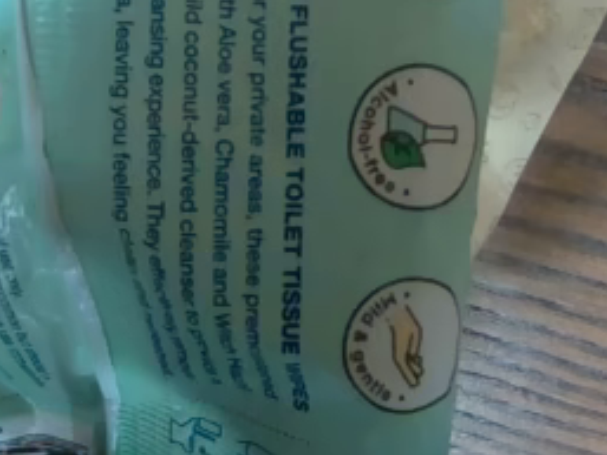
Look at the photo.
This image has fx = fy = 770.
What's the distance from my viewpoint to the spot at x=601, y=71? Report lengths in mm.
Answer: 101 millimetres
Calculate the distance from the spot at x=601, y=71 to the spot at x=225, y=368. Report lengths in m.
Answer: 0.065 metres
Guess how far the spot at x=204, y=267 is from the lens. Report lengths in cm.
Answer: 6.7 centimetres
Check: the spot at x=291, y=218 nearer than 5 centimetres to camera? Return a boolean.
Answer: False
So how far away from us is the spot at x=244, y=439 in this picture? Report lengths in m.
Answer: 0.075 metres
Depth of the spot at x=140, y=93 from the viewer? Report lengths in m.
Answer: 0.063 metres
